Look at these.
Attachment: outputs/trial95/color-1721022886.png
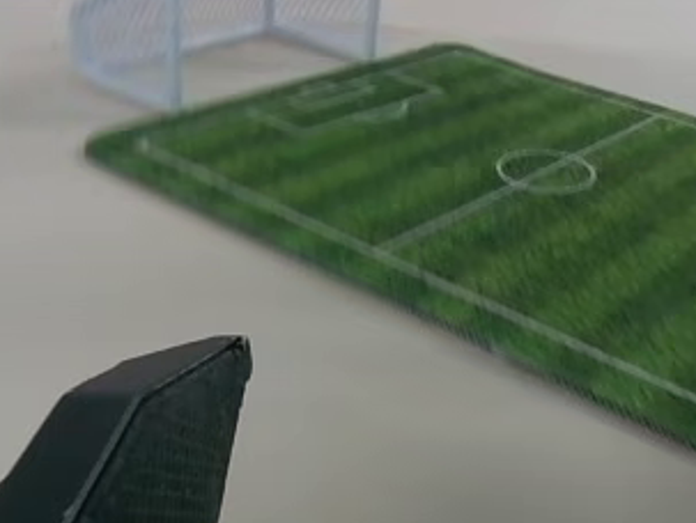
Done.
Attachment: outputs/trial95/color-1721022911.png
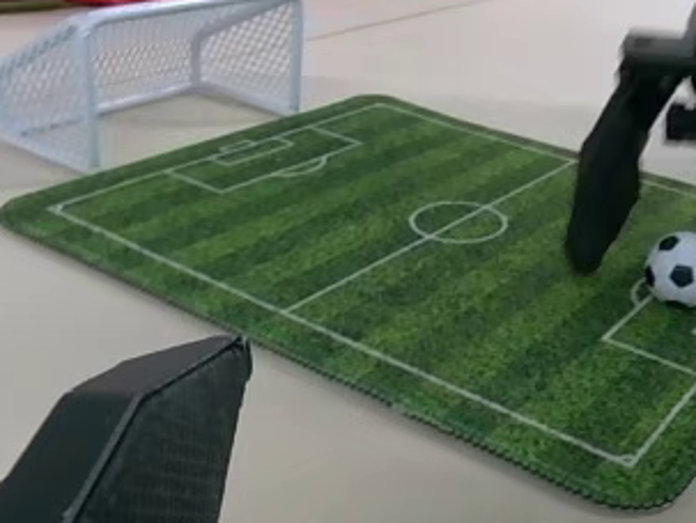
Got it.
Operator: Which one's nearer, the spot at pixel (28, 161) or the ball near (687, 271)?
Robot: ball near (687, 271)
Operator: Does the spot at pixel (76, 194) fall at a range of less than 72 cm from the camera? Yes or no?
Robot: yes
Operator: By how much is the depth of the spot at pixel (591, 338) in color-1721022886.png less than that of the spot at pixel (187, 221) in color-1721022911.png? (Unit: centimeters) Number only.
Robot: 10
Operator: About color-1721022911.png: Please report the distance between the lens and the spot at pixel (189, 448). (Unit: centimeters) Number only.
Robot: 8
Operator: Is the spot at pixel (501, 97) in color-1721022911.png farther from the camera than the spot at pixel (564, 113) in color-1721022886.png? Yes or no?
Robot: yes
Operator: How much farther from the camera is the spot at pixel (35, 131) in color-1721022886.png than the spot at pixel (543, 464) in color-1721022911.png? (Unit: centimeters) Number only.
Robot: 12
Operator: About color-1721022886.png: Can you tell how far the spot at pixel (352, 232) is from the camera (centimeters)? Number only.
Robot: 25
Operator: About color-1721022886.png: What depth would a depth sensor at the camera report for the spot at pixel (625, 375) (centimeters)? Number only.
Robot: 19
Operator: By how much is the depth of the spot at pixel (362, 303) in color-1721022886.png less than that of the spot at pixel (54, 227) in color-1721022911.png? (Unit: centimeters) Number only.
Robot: 7
